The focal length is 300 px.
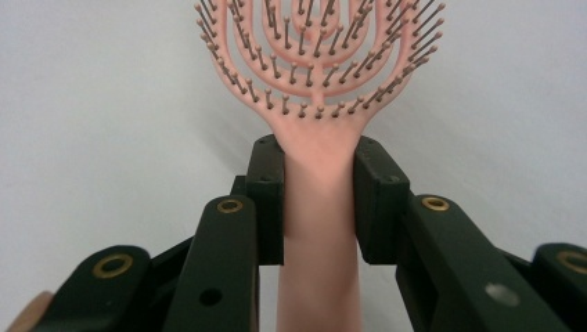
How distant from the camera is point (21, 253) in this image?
14.3 centimetres

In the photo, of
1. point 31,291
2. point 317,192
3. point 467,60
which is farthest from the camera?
point 467,60

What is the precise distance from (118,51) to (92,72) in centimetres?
1.9

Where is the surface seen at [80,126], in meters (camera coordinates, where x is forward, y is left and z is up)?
(0.161, 0.114, 0.021)

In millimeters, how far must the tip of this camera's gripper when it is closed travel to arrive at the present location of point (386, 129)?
62

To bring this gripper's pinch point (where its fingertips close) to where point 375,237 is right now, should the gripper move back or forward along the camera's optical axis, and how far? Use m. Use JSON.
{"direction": "back", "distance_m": 0.036}

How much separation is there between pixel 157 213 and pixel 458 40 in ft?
0.60

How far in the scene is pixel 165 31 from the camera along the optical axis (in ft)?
0.58

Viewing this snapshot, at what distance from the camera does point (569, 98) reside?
0.15 m

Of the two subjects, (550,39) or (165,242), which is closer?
(165,242)

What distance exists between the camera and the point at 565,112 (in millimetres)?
151

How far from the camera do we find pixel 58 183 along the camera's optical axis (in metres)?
0.15

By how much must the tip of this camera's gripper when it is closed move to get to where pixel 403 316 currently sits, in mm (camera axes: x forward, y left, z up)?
(16, -39, -58)

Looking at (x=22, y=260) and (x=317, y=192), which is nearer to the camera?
(x=317, y=192)

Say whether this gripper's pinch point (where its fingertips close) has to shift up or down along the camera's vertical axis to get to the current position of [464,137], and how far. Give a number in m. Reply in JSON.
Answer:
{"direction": "up", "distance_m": 0.021}

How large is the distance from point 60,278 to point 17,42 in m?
0.14

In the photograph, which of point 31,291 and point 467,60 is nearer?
point 31,291

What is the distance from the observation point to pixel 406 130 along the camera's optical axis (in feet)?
0.50

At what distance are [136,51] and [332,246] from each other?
16.1cm

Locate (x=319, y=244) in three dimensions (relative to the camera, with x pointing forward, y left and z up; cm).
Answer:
(8.4, -0.7, -2.2)

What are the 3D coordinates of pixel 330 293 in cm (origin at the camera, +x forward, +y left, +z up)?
(8.4, -1.0, -3.6)

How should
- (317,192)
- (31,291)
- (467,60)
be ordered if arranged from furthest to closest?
(467,60), (31,291), (317,192)

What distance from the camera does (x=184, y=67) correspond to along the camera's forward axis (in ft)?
0.55

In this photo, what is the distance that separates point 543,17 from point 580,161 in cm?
8.5

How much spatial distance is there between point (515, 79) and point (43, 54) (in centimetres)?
26.4

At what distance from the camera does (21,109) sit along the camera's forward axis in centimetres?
16.5

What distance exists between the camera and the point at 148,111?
162mm
